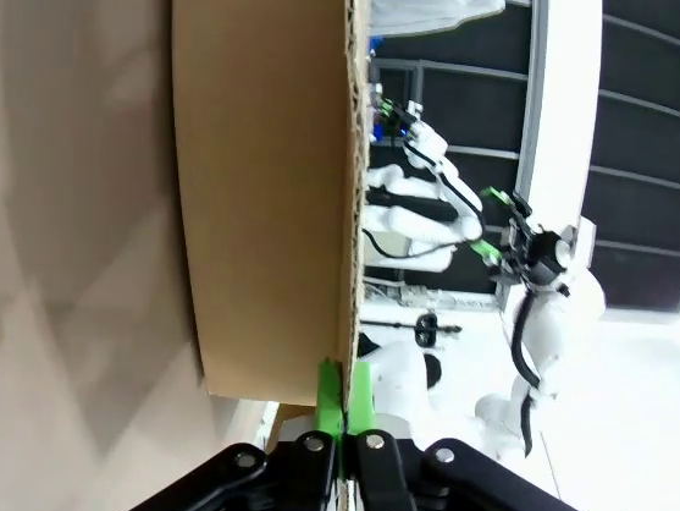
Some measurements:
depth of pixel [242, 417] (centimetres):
41
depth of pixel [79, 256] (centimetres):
16
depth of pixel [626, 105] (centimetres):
401
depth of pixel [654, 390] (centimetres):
393
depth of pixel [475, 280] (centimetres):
513
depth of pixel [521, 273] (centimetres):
66
